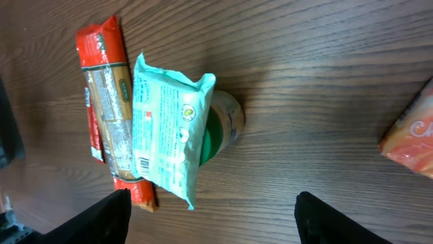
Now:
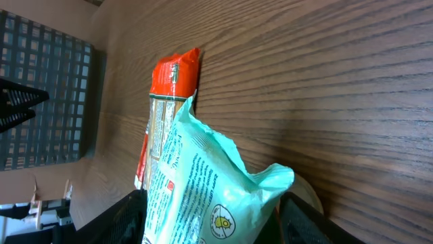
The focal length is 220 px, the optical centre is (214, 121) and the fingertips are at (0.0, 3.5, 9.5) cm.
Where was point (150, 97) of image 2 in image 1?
[83, 70]
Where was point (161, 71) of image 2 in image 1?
[86, 44]
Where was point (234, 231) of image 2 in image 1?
[195, 114]
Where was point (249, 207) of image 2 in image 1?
[199, 99]
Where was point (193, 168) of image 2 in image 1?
[162, 94]
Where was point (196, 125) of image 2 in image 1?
[152, 71]
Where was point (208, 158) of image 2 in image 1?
[169, 85]
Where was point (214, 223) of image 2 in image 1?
[184, 115]
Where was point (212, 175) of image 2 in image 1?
[175, 92]
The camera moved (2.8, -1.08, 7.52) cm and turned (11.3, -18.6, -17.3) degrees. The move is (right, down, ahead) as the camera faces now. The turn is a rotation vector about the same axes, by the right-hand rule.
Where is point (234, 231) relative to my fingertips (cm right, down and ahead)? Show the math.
Same point in image 1: (195, 114)
Lens distortion: small
Corrected for the turn = (195, 114) rotated by (-11.3, 18.6, 17.3) degrees = (263, 163)
Shift in y = 163 - 231 = -68 px
Pixels from centre = 163 - 121 = 42 px
Depth = (focal length * move down - pixels from centre * move ahead) / shift = (220 * (-1.08) - 42 * 7.52) / (-68) = (-237.6 - 315.84) / (-68) = -553.44 / (-68) = 8.1 cm
Right of the camera = (x - centre x) * depth / focal length = (234 - 214) * 8.1 / 220 = 0.7 cm
Down from the camera = (y - centre y) * depth / focal length = (231 - 121) * 8.1 / 220 = 4.0 cm
Offset = (right, down, depth) - fingertips = (0.7, 4.0, 8.1) - (0.0, 3.5, 9.5) = (0.7, 0.5, -1.4) cm
Between the fingers? yes
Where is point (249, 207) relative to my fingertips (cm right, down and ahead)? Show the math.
Same point in image 1: (199, 99)
Lens distortion: small
Corrected for the turn = (199, 99) rotated by (-11.3, 18.6, 17.3) degrees = (272, 150)
Shift in y = 150 - 207 = -57 px
Pixels from centre = 150 - 121 = 29 px
Depth = (focal length * move down - pixels from centre * move ahead) / shift = (220 * (-1.08) - 29 * 7.52) / (-57) = (-237.6 - 218.08) / (-57) = -455.68 / (-57) = 8.0 cm
Right of the camera = (x - centre x) * depth / focal length = (249 - 214) * 8.0 / 220 = 1.3 cm
Down from the camera = (y - centre y) * depth / focal length = (207 - 121) * 8.0 / 220 = 3.1 cm
Offset = (right, down, depth) - fingertips = (1.3, 3.1, 8.0) - (0.0, 3.5, 9.5) = (1.3, -0.4, -1.5) cm
Between the fingers? yes
